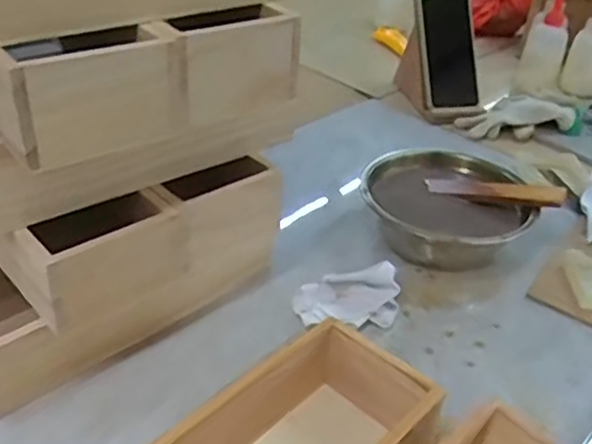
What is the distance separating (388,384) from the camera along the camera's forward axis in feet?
1.485

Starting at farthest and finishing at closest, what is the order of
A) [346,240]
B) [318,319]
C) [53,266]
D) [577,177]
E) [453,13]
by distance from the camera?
[453,13], [577,177], [346,240], [318,319], [53,266]

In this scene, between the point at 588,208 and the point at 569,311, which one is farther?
the point at 588,208

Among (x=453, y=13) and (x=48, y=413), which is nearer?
(x=48, y=413)

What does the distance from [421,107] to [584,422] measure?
0.574 m

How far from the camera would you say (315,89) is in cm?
102.6

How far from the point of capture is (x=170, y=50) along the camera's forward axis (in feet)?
1.325

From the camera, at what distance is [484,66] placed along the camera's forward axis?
1230mm

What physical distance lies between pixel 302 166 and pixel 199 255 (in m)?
0.347

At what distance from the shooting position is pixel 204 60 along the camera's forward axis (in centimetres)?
43.0

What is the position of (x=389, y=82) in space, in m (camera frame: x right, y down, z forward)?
(0.164, -0.244, 1.156)

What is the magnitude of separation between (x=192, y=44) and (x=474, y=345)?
34.8 cm

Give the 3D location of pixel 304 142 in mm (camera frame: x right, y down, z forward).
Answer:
(12, -104, 869)

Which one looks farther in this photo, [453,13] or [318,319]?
[453,13]

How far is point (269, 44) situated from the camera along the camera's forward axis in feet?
1.499

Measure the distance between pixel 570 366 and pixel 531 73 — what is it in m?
0.677

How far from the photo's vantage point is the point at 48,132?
0.381 meters

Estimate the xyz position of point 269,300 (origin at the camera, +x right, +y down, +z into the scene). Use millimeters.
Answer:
(-24, 72, 607)

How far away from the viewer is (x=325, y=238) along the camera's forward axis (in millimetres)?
703

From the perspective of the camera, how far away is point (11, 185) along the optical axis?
1.401 ft

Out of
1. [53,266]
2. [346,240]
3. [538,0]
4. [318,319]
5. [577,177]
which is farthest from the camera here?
[538,0]

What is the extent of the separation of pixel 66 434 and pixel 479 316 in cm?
36.0

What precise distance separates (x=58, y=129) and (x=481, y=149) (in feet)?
2.075
